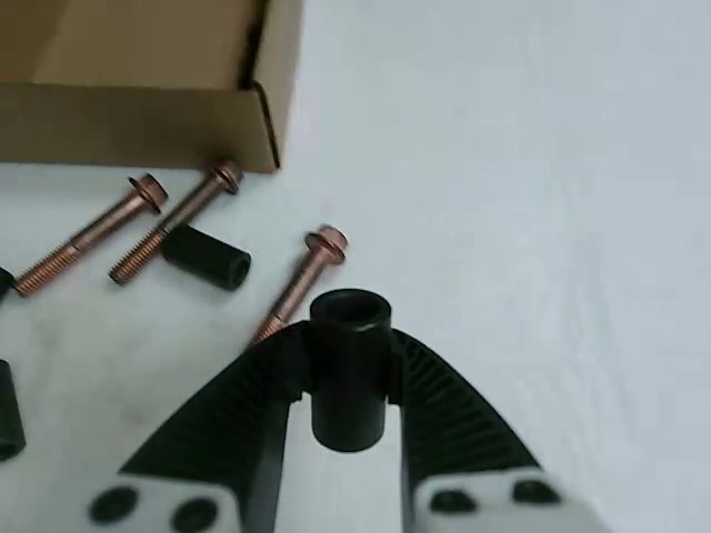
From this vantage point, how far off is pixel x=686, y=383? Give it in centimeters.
About 19.9 centimeters.
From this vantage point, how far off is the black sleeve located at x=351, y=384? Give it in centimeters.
About 12.0 centimeters.
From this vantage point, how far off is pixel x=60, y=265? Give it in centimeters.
About 21.4 centimeters.
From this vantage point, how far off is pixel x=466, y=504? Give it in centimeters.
About 7.4 centimeters.
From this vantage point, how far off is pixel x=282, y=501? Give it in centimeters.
About 17.6 centimeters.
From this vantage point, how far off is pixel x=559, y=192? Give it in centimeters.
About 24.5 centimeters.
